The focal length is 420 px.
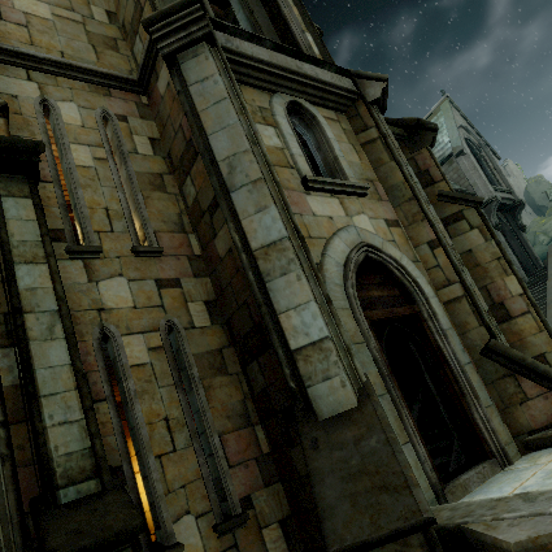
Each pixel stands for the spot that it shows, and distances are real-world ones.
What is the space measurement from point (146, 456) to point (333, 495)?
2.71 metres

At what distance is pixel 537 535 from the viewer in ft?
8.40

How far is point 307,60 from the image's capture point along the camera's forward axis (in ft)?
28.0

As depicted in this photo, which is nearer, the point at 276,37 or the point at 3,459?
the point at 3,459

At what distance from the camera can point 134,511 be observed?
4053 millimetres

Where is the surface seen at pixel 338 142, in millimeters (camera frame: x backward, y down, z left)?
(-8309, -2497, -1214)

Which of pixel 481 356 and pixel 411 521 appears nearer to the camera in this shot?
pixel 411 521

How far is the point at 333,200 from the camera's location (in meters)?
7.17

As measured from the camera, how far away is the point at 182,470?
5.31 m

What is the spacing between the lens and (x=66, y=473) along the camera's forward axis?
4.27 metres

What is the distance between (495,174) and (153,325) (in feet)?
101

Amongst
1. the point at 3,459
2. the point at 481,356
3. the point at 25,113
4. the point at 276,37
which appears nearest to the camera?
the point at 3,459

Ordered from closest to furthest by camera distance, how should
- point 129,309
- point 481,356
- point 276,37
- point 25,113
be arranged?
1. point 129,309
2. point 481,356
3. point 25,113
4. point 276,37

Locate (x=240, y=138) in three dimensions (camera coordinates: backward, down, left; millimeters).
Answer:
(-5958, -1821, 460)

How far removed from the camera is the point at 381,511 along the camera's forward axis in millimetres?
3364

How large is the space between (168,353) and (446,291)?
486 centimetres

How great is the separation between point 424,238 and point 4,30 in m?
8.25

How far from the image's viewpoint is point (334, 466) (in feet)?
12.8

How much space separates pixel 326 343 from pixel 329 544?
2082 millimetres

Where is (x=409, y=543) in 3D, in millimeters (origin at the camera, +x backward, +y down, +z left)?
(-3384, 2387, -1195)

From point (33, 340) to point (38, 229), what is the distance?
63.0 inches

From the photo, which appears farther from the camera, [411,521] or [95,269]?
[95,269]

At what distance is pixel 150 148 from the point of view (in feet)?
27.2
